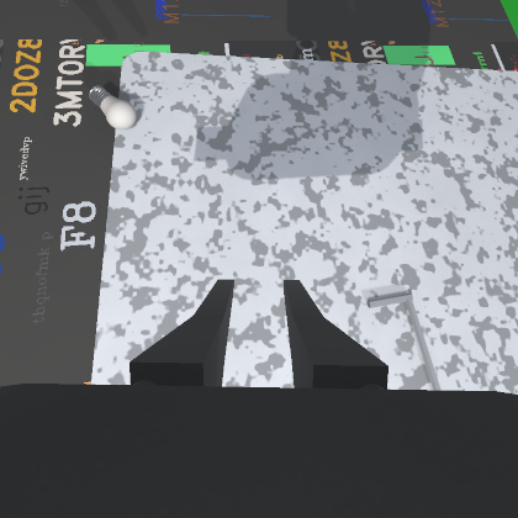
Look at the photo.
Input: Determine whether the hex key or point (x=287, y=347) is closer to the gripper's fingertip.
Output: Point (x=287, y=347).
Input: Need to align with the bulb: what's my horizontal and vertical correction?
Output: 9.3 cm to the left, then 6.9 cm up.
Input: Is point (x=68, y=209) left or right of the robot hand?
Output: Left.
Input: pointing line of jaws within 4 cm of point (x=209, y=128)
(Y/N)
Output: N.
